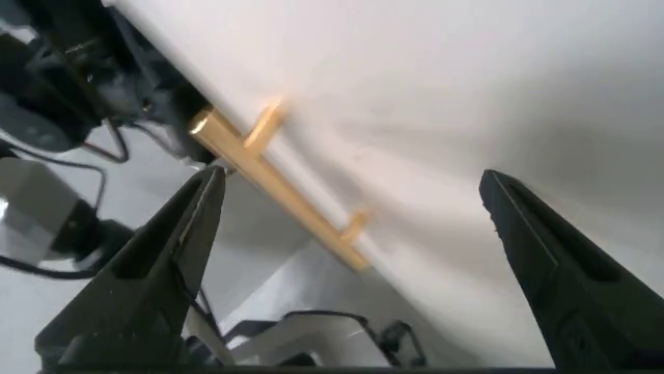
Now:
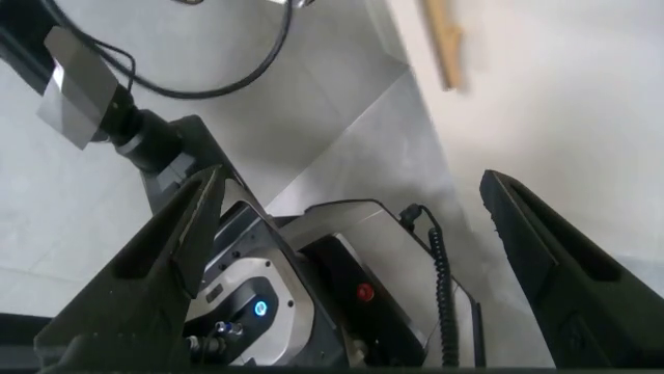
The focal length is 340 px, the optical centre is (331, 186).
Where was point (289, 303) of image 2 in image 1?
out of view
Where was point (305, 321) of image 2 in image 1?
out of view
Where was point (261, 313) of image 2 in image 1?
out of view
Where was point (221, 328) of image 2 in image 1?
out of view
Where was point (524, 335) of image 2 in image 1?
out of view
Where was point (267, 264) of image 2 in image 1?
out of view
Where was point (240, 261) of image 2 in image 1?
out of view
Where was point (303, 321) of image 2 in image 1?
out of view
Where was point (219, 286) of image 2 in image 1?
out of view
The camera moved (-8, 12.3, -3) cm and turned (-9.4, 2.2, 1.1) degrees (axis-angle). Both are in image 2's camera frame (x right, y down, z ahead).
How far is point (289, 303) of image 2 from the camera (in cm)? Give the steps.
Match in image 1: out of view, so can't triangulate
Estimated depth ≈ 40.0 cm
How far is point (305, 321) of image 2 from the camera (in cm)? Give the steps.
Match in image 1: out of view, so can't triangulate
Estimated depth ≈ 38.8 cm
